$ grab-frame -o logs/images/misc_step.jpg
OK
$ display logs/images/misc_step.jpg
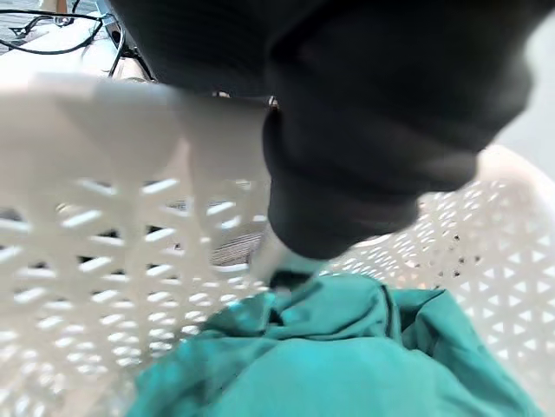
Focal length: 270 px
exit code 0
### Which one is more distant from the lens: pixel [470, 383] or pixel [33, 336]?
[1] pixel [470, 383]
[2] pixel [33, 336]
1

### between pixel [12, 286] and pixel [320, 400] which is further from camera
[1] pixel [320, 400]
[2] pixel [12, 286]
1

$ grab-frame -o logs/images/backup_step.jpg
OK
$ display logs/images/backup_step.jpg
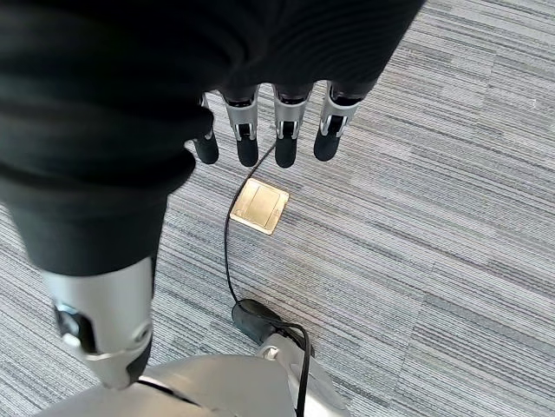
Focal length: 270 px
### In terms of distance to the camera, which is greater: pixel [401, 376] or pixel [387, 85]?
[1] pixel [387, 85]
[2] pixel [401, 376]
1

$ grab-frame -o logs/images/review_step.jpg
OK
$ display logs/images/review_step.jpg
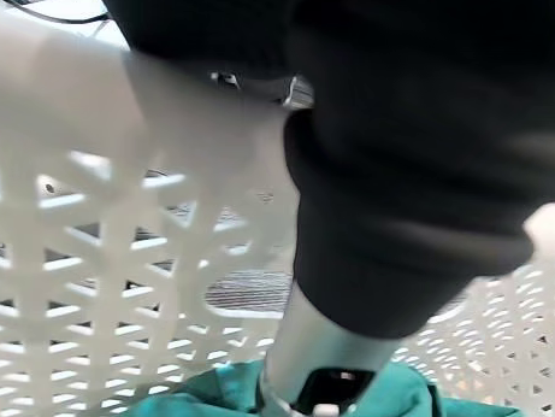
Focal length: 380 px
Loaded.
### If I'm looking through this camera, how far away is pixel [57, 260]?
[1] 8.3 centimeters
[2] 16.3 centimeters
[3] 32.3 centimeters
1

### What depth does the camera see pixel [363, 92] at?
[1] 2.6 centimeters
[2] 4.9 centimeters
2

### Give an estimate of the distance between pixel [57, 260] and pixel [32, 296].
1.1 centimeters

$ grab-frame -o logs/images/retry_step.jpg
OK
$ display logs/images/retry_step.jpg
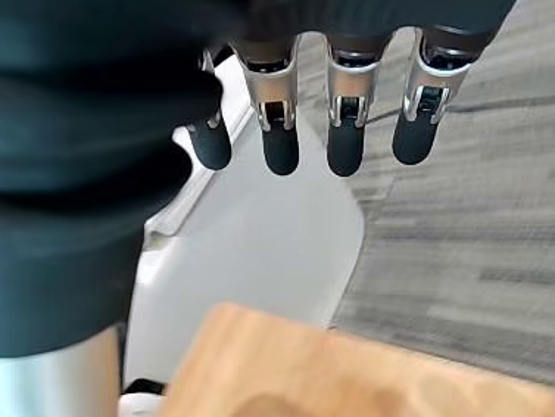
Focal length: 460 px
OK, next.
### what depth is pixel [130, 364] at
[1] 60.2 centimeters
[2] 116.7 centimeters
1

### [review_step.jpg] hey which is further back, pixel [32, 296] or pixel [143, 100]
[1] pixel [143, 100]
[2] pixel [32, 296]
2

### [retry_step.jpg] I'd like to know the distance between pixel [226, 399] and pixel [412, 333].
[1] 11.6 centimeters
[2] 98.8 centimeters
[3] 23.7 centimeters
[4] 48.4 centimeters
4

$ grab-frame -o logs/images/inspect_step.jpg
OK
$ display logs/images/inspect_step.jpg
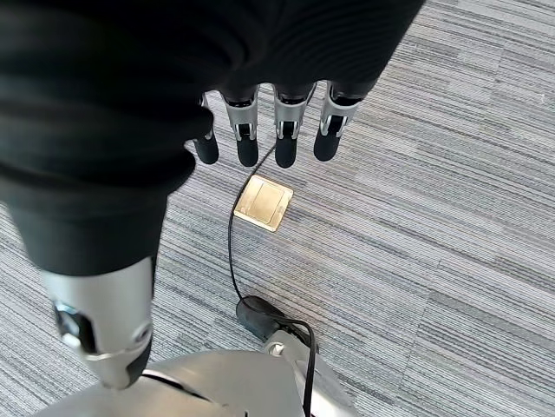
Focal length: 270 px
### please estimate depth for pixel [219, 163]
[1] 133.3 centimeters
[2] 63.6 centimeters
2

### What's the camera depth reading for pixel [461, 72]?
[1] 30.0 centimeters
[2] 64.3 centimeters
2

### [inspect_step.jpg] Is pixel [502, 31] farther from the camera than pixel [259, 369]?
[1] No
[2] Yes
2

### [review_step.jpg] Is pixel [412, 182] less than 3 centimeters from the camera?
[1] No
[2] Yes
1

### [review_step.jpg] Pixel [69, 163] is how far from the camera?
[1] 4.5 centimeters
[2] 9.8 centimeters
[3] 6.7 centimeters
3

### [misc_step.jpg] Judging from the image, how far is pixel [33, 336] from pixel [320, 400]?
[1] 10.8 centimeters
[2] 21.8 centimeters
1

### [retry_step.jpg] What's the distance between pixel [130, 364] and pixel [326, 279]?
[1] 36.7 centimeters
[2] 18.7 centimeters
1

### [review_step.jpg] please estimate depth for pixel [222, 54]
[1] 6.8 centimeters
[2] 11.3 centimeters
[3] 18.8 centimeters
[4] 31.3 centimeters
1

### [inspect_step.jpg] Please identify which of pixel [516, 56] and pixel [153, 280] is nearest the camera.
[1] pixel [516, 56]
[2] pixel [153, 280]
2

